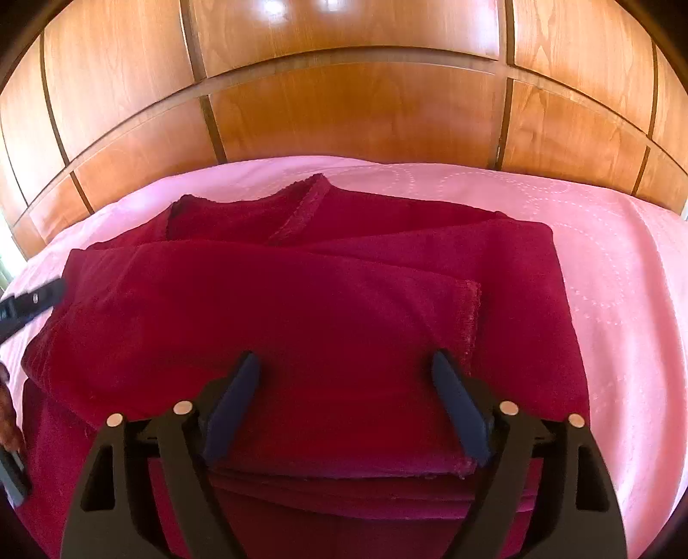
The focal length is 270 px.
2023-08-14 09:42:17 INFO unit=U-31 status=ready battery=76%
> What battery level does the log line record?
76%
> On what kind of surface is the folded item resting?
A bed with pink bedding
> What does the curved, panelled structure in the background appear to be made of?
It appears to be made of polished wood.
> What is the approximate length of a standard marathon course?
A standard marathon course is approximately 42.2 kilometres long.
> Depth estimate for the dark red knit garment at pixel (301, 309), please. Give it in centimeters. Use a full sentence.
The dark red knit garment at pixel (301, 309) appears at a camera distance of 11.0 cm.
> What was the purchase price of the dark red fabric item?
The photo cannot show that.
